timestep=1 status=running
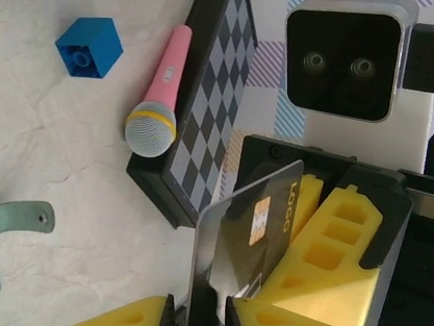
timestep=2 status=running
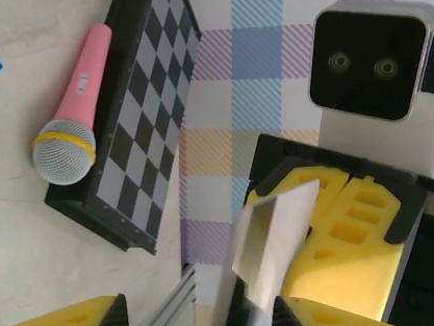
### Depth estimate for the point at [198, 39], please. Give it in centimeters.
65.0

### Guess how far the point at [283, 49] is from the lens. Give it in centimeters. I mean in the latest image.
70.1

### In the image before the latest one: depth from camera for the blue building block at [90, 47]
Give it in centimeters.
29.7

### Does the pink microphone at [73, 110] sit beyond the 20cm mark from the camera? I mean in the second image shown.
Yes.

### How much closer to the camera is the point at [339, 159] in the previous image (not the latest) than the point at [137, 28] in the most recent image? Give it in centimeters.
27.6

